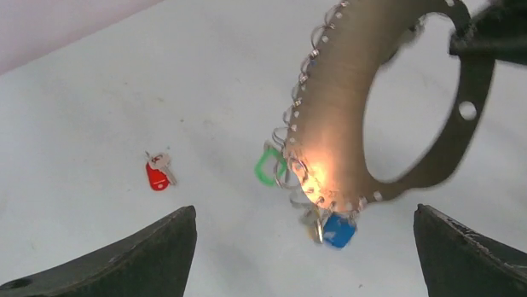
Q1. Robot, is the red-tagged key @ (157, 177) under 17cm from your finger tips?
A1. no

